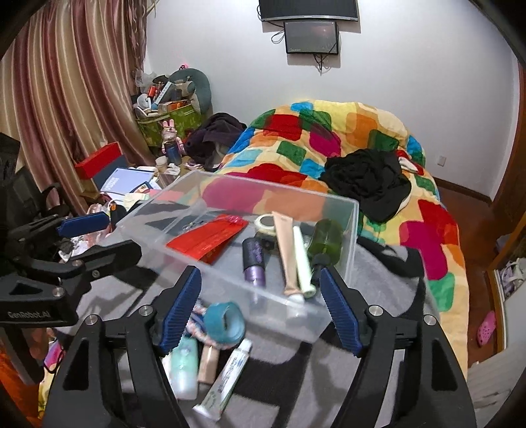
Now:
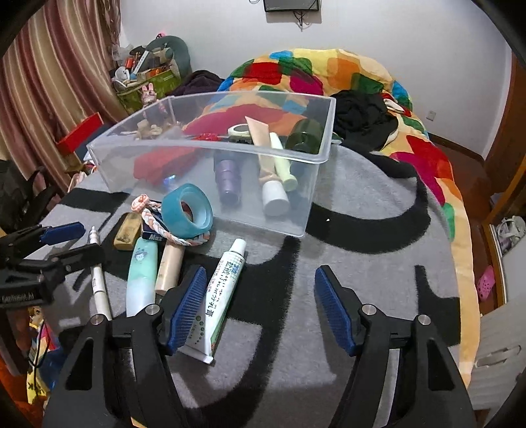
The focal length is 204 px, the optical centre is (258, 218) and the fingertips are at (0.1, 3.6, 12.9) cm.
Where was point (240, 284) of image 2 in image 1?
[264, 378]
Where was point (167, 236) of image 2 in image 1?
[209, 342]
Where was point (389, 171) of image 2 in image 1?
[395, 270]
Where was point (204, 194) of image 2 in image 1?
[238, 308]
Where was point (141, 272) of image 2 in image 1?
[185, 365]
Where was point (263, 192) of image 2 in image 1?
[287, 305]
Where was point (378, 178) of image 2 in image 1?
[384, 282]
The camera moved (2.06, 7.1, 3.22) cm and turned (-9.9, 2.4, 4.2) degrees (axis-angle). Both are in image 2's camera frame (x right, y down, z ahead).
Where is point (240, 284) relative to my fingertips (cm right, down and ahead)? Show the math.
Same point in image 1: (264, 378)
Lens distortion: too large to triangulate
Depth ≈ 13.0 cm
Right of the camera ≈ -1.2 cm
Down from the camera ≈ 4.4 cm
From the fingertips = (right, down, depth) − fingertips = (-1.2, 4.4, 13.0) − (0.1, 3.6, 12.9) = (-1.3, 0.8, 0.1) cm
Between the fingers? yes
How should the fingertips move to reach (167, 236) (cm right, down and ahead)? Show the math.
Same point in image 1: (209, 342)
Lens distortion: too large to triangulate
Depth ≈ 13.1 cm
Right of the camera ≈ -6.3 cm
Down from the camera ≈ 1.2 cm
From the fingertips = (right, down, depth) − fingertips = (-6.3, 1.2, 13.1) − (0.1, 3.6, 12.9) = (-6.4, -2.4, 0.2) cm
Between the fingers? no
